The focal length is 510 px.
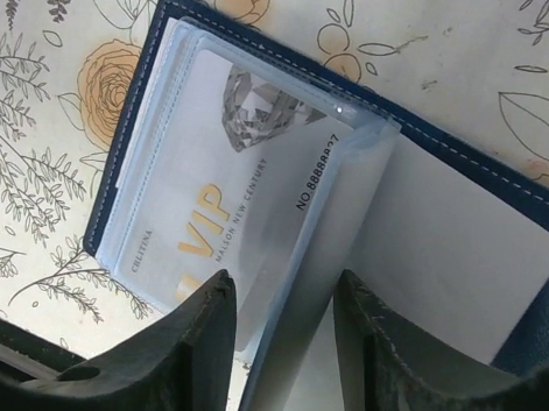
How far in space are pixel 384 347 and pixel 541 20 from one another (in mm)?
99

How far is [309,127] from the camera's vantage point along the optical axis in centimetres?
14.4

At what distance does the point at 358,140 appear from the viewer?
13.6cm

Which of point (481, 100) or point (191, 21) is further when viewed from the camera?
point (191, 21)

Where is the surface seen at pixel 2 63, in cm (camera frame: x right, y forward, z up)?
(-10.5, 19.9, 5.5)

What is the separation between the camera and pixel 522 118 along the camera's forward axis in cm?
13.6

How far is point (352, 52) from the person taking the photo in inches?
5.88

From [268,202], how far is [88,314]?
0.107 meters

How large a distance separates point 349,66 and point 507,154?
0.052 meters

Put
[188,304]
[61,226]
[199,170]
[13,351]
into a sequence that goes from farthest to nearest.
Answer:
[13,351] → [61,226] → [199,170] → [188,304]

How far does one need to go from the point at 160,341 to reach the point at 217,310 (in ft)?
0.069

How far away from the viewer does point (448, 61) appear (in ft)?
0.461

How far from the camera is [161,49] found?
0.163 meters

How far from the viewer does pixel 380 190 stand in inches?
5.79

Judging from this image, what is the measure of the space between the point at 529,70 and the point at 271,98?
0.231 feet

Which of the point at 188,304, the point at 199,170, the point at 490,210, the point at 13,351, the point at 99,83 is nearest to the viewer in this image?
the point at 188,304

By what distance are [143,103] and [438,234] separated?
4.05 inches

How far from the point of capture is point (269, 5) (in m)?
0.155

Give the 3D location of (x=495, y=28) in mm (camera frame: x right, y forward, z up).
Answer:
(59, 134, 47)

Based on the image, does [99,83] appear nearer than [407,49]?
No

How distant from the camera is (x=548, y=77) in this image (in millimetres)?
132

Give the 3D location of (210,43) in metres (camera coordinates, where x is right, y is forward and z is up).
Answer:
(-0.019, 0.152, 0.048)

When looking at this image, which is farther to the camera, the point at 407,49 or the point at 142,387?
the point at 407,49
